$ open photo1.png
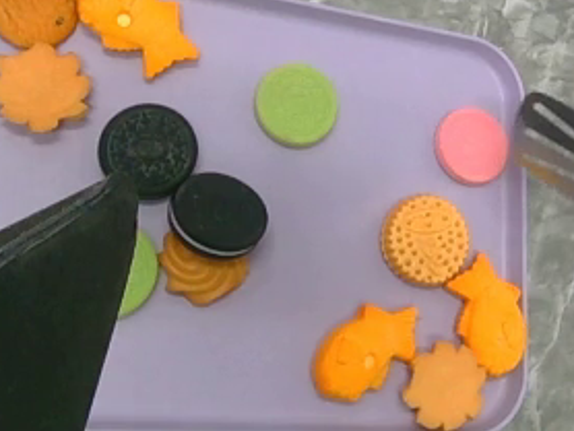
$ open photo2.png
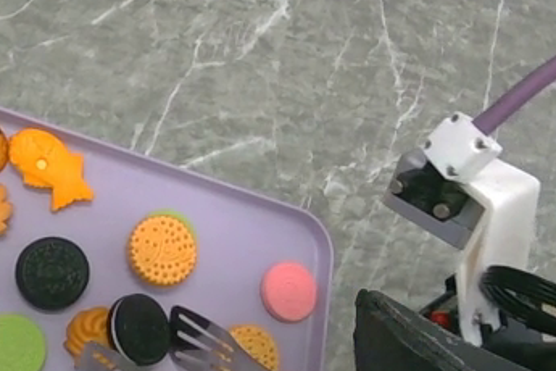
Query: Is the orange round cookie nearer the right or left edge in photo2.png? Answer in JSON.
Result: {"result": "left"}
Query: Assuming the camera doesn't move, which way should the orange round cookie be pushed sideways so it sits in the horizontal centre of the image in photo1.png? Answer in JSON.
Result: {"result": "left"}
